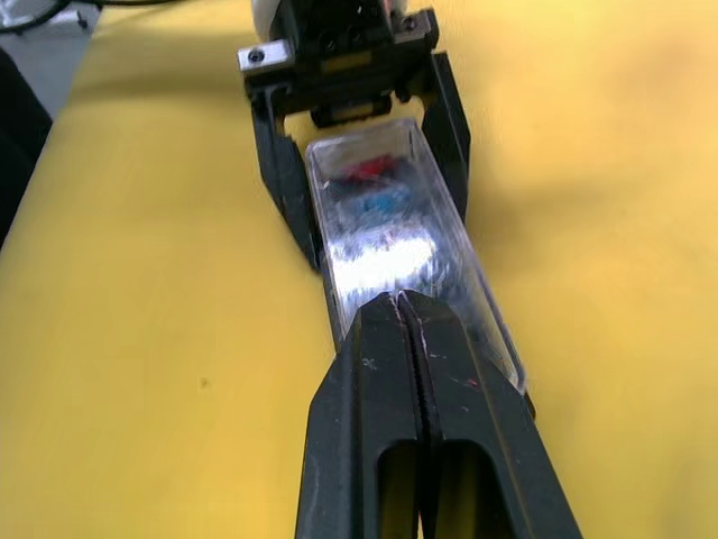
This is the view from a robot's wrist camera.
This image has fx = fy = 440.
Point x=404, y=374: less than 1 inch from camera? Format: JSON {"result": false}
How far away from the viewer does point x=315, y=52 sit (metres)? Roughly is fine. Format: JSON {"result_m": 0.15}
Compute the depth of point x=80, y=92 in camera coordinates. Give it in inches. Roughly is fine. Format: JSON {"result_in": 10}
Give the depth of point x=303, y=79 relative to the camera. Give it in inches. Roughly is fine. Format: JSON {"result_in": 6}
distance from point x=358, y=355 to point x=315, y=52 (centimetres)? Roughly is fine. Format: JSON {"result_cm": 12}
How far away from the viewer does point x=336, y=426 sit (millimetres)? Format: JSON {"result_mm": 61}
